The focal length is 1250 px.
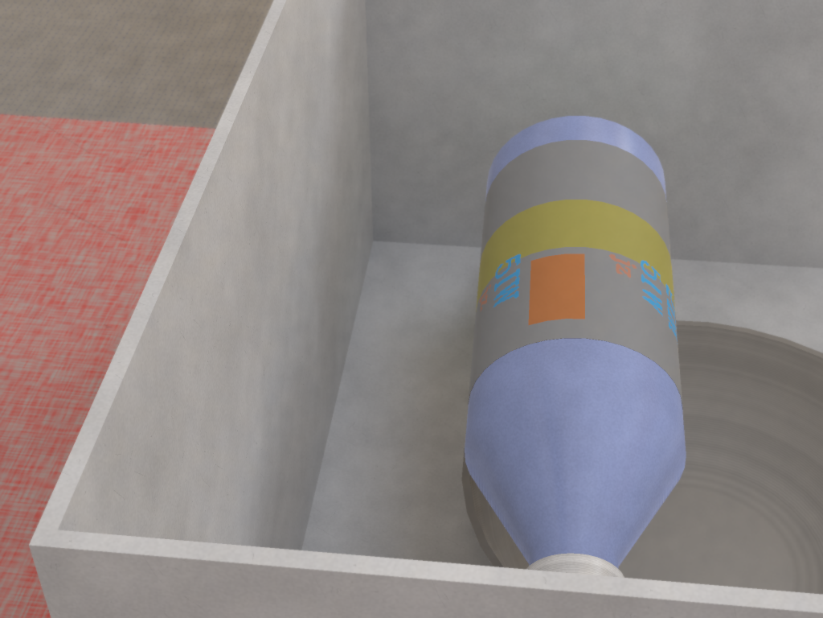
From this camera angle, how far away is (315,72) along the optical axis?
18.47 inches

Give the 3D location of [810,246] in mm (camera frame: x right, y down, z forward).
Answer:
(205, -32, 644)

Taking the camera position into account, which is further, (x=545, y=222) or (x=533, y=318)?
(x=545, y=222)

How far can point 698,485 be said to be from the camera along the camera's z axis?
0.528 metres

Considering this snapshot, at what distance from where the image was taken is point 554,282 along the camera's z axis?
40.5cm

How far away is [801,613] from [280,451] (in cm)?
25.8

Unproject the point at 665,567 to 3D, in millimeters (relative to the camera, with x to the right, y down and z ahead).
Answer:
(100, 102, 495)

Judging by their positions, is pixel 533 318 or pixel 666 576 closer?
pixel 533 318

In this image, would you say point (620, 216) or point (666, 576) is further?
point (666, 576)

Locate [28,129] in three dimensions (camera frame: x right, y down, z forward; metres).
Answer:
(-0.236, -0.110, 0.771)

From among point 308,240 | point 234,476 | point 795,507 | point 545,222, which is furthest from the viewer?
point 795,507

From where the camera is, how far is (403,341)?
0.608 meters

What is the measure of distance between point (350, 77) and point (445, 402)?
15.3 centimetres

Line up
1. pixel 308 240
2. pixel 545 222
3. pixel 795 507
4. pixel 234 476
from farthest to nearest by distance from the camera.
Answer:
pixel 795 507, pixel 308 240, pixel 545 222, pixel 234 476

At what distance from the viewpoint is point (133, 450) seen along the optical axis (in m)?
0.277

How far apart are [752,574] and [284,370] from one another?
202mm

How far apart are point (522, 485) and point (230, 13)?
244.3cm

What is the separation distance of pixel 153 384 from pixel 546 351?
5.45 inches

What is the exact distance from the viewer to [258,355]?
0.401 metres

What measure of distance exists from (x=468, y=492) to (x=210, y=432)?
0.144 meters

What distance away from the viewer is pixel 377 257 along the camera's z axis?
26.05 inches

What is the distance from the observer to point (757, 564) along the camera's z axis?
49.6cm

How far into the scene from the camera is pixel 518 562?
473mm
